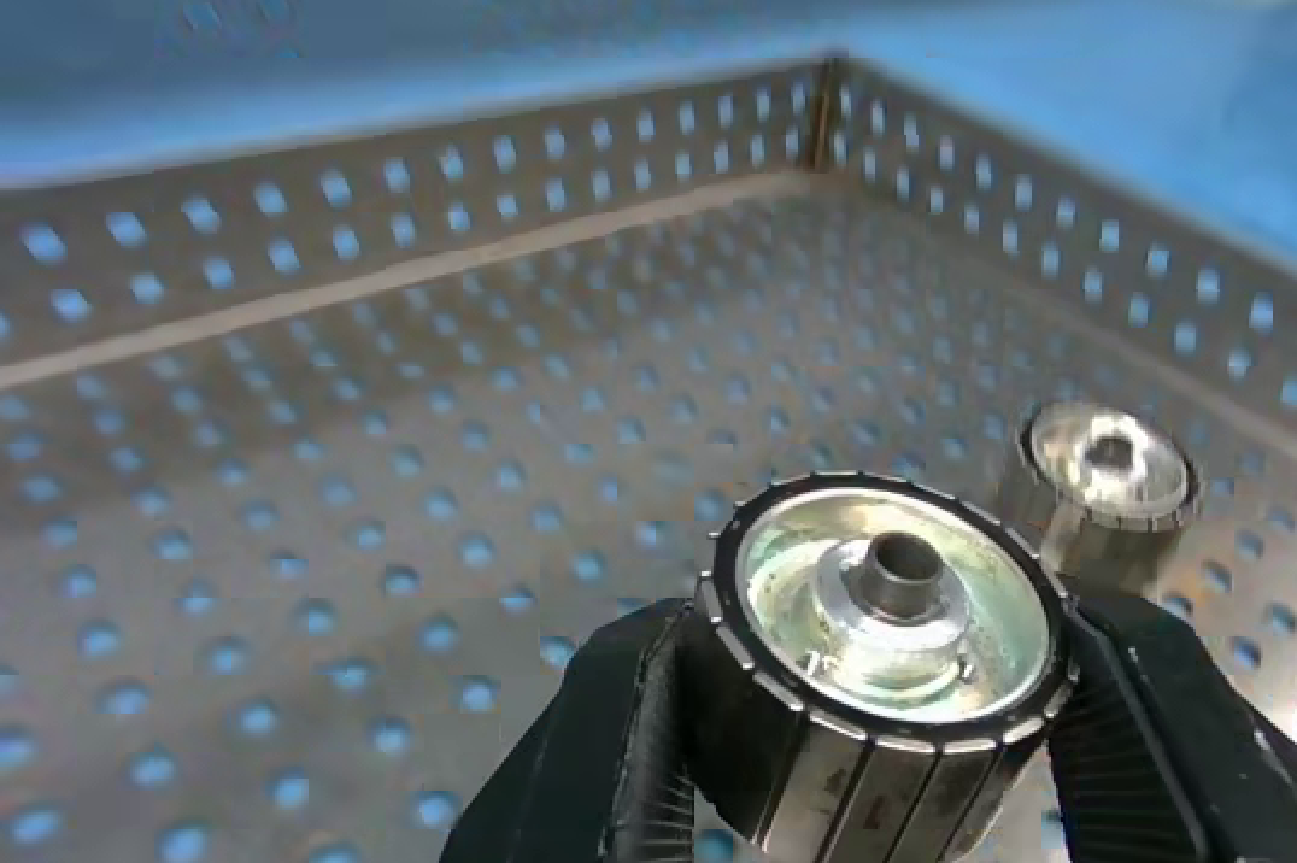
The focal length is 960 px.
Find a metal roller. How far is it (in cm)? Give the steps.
Position in the image: (881, 673)
Edge pixels: (694, 617), (1042, 739)
Size in the image = √((1042 - 694)² + (739 - 617)²) = 369 px
True size ≈ 3.4 cm
Distance = focal length × true size / size in the image = 960 × 3.4 / 369 = 8.8 cm
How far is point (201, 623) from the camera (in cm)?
18.0
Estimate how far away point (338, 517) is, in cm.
20.6
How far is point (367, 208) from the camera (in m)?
0.264
